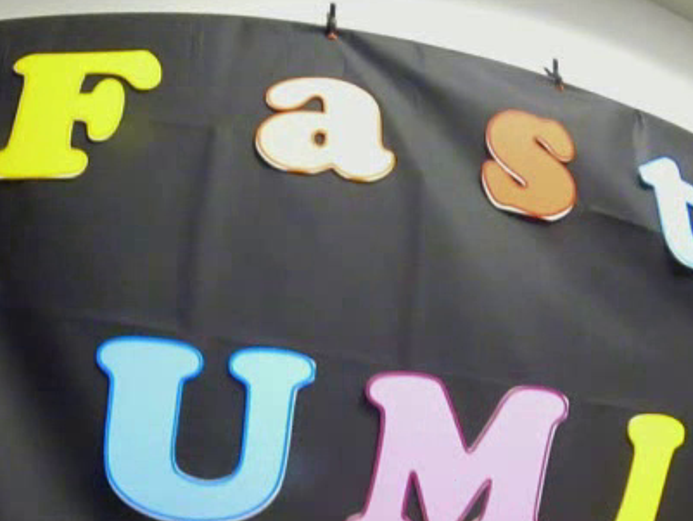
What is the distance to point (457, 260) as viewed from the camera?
35.51 inches

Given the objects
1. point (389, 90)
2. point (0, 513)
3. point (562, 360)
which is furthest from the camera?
point (389, 90)

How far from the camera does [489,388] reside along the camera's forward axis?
84.1 centimetres

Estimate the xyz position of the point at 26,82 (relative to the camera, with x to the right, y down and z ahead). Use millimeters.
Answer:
(-545, -416, 870)

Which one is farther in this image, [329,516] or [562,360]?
[562,360]

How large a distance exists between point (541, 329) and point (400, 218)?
308 millimetres

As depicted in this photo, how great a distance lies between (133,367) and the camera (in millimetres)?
763

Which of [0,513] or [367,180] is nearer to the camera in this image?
[0,513]

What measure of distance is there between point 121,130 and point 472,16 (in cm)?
85.8

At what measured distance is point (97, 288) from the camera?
30.90 inches

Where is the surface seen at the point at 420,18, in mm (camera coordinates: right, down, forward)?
(212, -610, 1123)

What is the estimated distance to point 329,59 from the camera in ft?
3.292

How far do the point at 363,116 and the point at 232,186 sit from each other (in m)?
0.290

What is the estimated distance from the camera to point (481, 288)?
89.1cm

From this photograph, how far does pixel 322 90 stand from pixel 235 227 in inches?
13.66

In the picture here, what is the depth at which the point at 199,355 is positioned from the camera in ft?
2.601

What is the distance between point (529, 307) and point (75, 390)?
0.747 meters

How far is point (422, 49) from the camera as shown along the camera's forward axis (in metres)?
1.034

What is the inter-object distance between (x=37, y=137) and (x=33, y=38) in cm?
28.1

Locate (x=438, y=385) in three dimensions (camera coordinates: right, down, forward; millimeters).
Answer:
(147, 206, 830)

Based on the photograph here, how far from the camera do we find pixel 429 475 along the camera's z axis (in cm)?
77.9

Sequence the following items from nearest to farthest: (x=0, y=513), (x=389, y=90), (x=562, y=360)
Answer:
(x=0, y=513) < (x=562, y=360) < (x=389, y=90)
